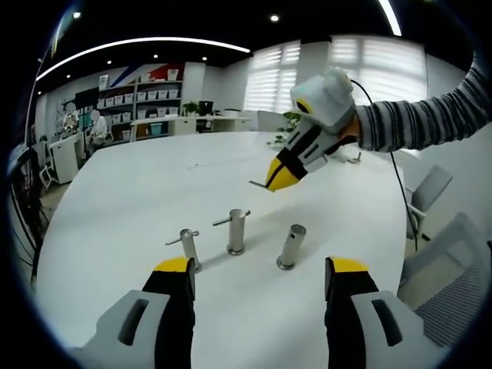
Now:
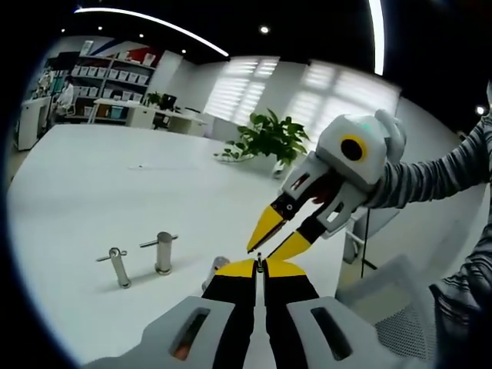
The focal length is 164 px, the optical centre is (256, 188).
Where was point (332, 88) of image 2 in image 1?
[361, 59]
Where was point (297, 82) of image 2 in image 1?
[326, 61]
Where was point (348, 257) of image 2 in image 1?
[410, 232]
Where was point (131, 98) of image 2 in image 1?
[167, 112]
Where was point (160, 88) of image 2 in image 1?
[193, 96]
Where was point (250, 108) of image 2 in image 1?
[289, 95]
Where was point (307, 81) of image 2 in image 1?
[334, 58]
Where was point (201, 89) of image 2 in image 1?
[235, 88]
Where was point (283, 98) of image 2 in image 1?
hidden
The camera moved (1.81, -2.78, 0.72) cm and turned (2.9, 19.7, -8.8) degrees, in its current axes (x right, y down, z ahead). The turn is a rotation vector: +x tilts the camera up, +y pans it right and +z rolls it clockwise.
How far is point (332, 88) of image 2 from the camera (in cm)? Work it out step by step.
In image 1: (361, 59)
Lens distortion: too large to triangulate
Depth by eye ≈ 226.9 cm
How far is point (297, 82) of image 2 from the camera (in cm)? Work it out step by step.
In image 1: (326, 61)
Lens distortion: too large to triangulate
Depth by eye ≈ 259.1 cm
